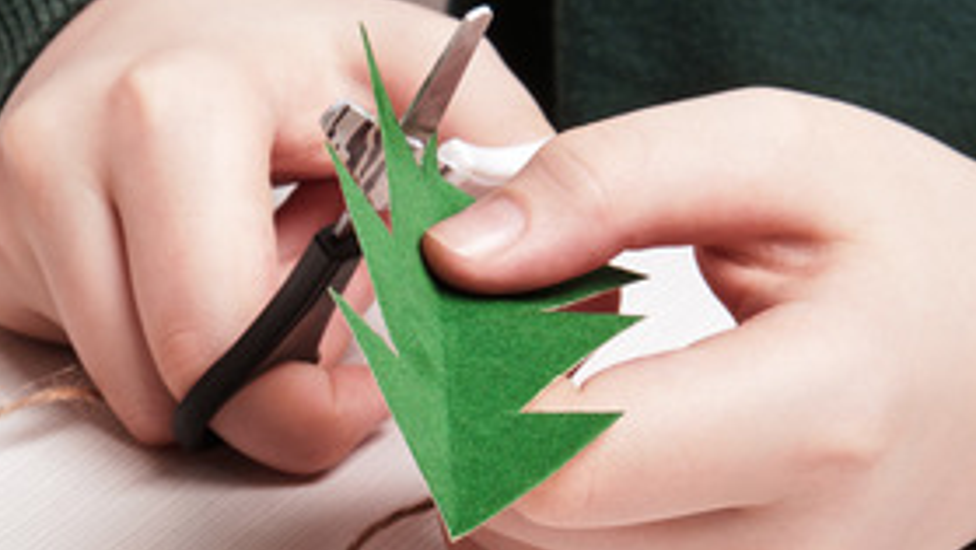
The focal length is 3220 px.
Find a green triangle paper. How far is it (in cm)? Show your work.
Position in the image: (467, 345)
Edge pixels: (362, 36), (526, 492)
Size in the image = √((526 - 362)² + (492 - 36)²) = 485 px
Real size ≈ 9.4 cm
Distance = focal length × real size / size in the image = 3220 × 9.4 / 485 = 62.4 cm
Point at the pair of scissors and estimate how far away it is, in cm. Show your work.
Position in the image: (327, 243)
Edge pixels: (190, 450), (481, 8)
Size in the image = √((481 - 190)² + (450 - 8)²) = 529 px
Real size ≈ 11.5 cm
Distance = focal length × real size / size in the image = 3220 × 11.5 / 529 = 70.0 cm
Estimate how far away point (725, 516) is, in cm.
67.5
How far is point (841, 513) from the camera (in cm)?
68.3
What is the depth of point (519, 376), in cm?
63.2
